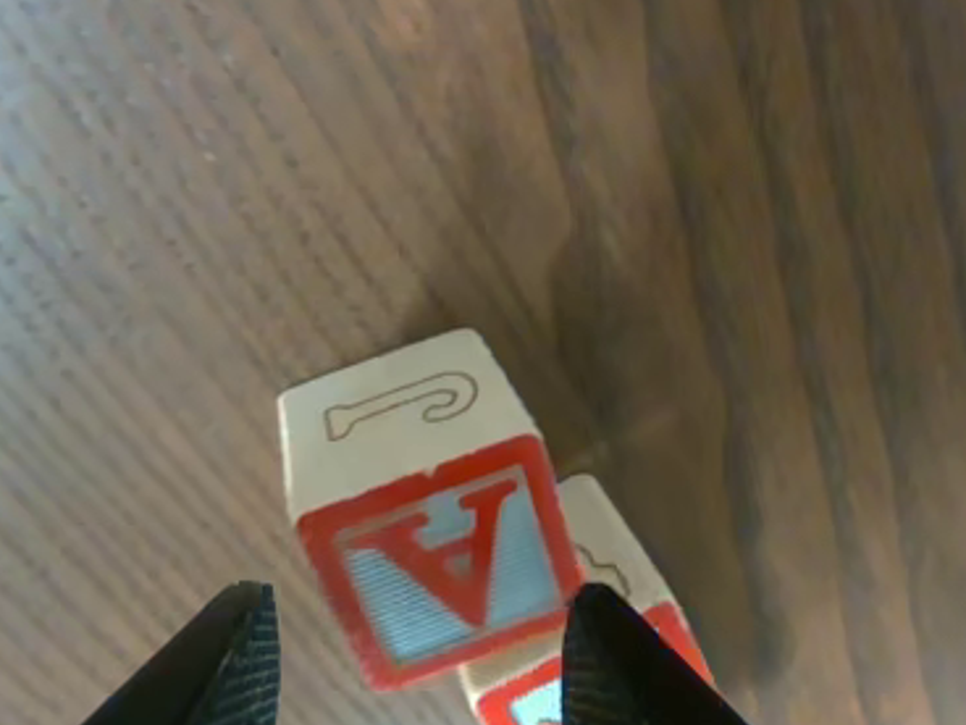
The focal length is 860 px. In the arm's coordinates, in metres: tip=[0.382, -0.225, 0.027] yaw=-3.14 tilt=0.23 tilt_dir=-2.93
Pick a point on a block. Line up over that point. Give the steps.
Block: at (421, 492)
Spot straight below the gripper: (395, 593)
Gap right in the image ≈ 0.003 m
Gap up in the image ≈ 0.012 m
Image right, in the arm's axes = (cos(yaw), sin(yaw)) = (cos(-3.14), sin(-3.14)) = (-1.000, -0.002)
Image up, in the arm's axes = (-sin(yaw), cos(yaw)) = (0.002, -1.000)
Move = gap right * image right + gap up * image up = 0.003 * (-1.000, -0.002) + 0.012 * (0.002, -1.000) = (-0.003, -0.012) m
Goal = tip + move = (0.382, -0.225) + (-0.003, -0.012) = (0.379, -0.237) m
Length of the move = sqrt((-0.003)^2 + (-0.012)^2) = 0.012 m
Lined up to begin with (within 0.02 m)? 0.012 < 0.02, so yes
